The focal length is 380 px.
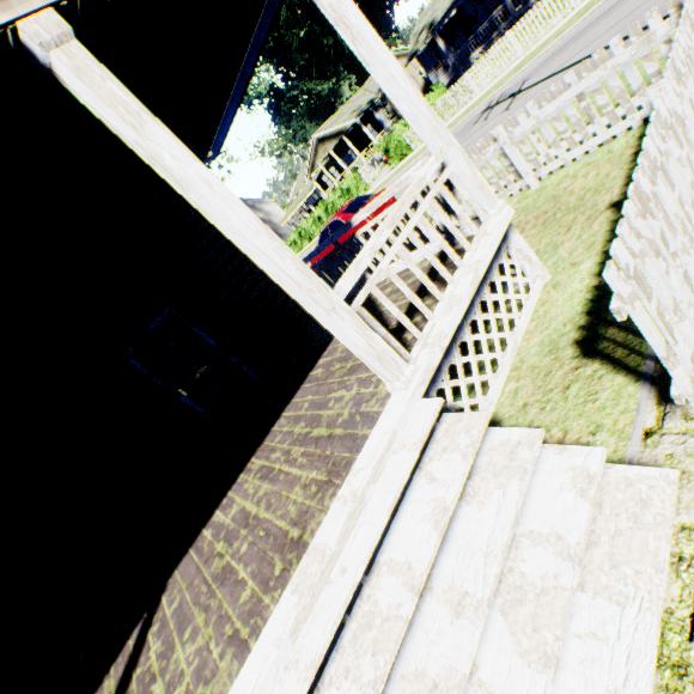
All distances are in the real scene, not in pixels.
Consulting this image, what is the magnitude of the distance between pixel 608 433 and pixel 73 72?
14.2ft

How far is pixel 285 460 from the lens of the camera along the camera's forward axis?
14.2 ft

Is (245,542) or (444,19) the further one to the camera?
(444,19)

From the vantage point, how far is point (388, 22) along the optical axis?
244ft

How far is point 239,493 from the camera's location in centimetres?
463

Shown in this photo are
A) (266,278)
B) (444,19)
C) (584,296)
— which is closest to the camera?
(584,296)

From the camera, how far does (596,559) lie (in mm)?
2215

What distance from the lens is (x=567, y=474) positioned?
2.47m

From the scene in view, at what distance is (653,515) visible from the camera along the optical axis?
2.16m

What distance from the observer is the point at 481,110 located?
664 inches

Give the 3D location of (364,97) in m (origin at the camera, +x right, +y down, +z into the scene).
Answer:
(1.76, -25.76, 40.20)

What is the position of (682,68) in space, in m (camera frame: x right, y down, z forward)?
(3.02, -2.50, 3.52)

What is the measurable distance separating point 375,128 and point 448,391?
146 feet

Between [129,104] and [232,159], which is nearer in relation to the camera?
[129,104]

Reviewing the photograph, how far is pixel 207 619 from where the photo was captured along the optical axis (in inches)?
128

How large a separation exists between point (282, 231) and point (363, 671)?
226ft

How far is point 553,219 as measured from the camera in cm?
572

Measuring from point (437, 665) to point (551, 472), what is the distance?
136 centimetres

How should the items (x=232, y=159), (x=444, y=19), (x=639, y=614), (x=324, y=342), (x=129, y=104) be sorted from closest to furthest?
(x=639, y=614), (x=129, y=104), (x=324, y=342), (x=444, y=19), (x=232, y=159)

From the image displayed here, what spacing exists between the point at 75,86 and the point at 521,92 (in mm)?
15102

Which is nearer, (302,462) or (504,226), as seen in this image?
(302,462)

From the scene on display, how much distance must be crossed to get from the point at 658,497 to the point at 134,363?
7081 millimetres

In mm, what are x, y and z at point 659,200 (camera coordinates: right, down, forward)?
(2219, -1038, 2759)
